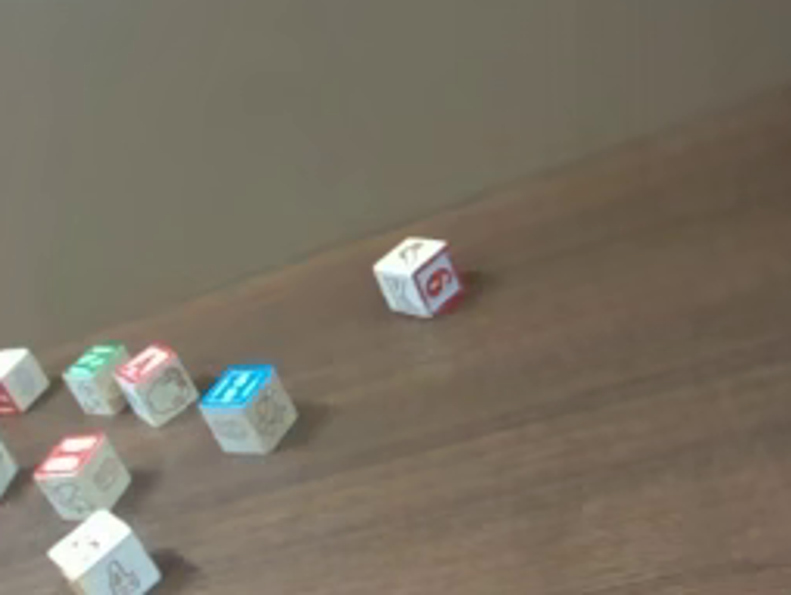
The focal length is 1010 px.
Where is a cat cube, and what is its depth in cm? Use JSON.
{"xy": [79, 478], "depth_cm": 48.4}
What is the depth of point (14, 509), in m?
0.533
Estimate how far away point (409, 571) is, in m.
0.368
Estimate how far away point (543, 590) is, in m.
0.334
